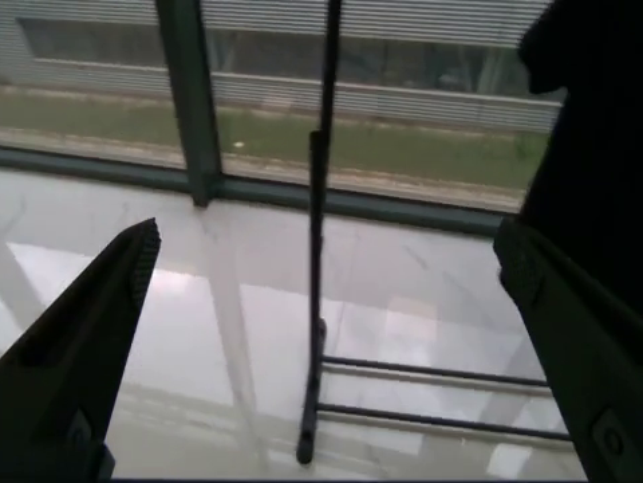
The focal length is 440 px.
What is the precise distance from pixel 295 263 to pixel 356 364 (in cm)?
42.4

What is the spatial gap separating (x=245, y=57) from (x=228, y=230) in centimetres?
59.9

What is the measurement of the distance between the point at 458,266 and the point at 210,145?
98.1 cm

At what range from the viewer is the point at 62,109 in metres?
1.670

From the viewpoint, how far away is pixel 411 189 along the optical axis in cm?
164.0

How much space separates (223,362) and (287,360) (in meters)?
0.179

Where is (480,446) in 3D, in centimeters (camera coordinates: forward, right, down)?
(108.4, 38.4, 49.9)

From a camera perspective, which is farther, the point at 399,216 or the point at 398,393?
the point at 399,216

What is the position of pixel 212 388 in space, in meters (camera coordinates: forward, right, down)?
(1.134, -0.292, 0.391)

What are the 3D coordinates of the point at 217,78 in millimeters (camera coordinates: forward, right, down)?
(1475, -360, -561)

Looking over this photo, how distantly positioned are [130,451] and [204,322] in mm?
396

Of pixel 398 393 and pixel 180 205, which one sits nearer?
pixel 398 393

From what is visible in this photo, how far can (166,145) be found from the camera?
66.66 inches

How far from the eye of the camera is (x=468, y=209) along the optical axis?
1.633 m

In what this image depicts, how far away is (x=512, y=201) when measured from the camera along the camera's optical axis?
1.592 metres

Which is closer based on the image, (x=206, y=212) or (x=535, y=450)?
(x=535, y=450)

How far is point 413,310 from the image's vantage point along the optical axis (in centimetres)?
135.2

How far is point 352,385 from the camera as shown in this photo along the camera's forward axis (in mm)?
1176

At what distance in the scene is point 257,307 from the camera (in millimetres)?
1336

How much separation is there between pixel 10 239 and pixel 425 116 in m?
1.532

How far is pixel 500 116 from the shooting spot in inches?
55.34
